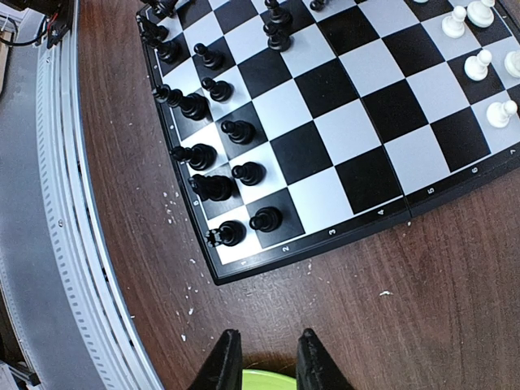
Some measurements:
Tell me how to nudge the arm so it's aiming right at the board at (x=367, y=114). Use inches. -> Right by 2.4 in, up by 2.7 in
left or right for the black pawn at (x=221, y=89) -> Left
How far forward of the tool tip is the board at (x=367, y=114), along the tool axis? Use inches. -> 3.8 in
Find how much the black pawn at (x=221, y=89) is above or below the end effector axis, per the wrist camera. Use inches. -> Up by 3.1 in
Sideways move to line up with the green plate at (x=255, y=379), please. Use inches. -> Left by 0.4 in
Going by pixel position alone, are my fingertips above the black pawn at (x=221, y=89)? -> No
